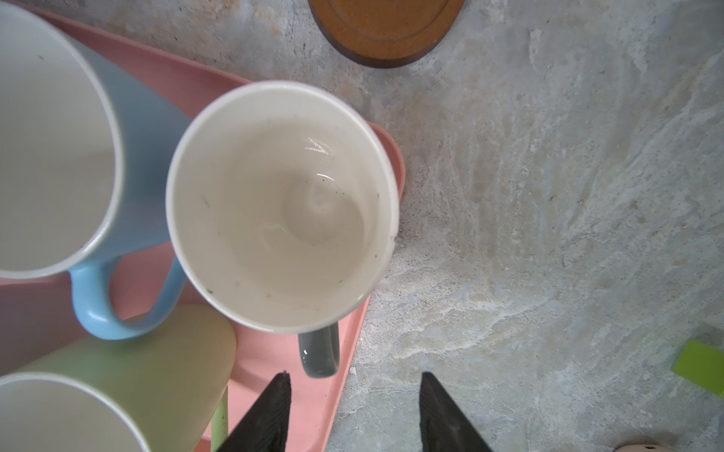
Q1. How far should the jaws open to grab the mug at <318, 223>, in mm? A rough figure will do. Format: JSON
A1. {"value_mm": 80}

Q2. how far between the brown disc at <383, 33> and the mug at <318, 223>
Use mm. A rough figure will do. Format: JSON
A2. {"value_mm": 126}

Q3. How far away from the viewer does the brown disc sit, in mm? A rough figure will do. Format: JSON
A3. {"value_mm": 169}

